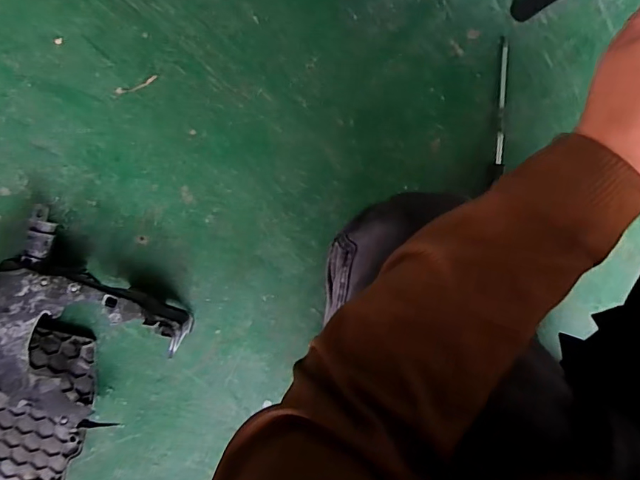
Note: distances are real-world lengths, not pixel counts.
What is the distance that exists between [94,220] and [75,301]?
13.1 centimetres

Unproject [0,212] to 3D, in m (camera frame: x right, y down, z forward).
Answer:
(-0.528, -0.046, 0.726)

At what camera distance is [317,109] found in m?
0.71

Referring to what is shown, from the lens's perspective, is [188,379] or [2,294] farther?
[188,379]

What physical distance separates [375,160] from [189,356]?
1.459ft

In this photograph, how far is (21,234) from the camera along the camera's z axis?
69.6 cm

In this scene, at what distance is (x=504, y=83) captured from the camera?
0.70 metres

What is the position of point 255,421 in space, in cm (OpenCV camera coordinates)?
(-4.4, 12.1, 31.0)

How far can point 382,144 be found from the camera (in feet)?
2.38

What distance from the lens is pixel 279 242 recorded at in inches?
28.80

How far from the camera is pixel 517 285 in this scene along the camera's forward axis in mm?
294

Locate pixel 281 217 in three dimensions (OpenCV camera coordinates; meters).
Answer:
(-0.062, -0.037, 0.729)

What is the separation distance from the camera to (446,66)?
2.305 feet

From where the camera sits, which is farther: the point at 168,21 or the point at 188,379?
the point at 188,379

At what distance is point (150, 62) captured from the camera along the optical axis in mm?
695

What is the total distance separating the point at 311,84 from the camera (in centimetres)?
70.4

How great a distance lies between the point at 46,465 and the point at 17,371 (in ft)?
0.68

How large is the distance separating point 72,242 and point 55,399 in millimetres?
237

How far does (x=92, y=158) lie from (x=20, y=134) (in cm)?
13.3

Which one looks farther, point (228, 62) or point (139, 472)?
point (139, 472)

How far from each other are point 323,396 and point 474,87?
22.59 inches
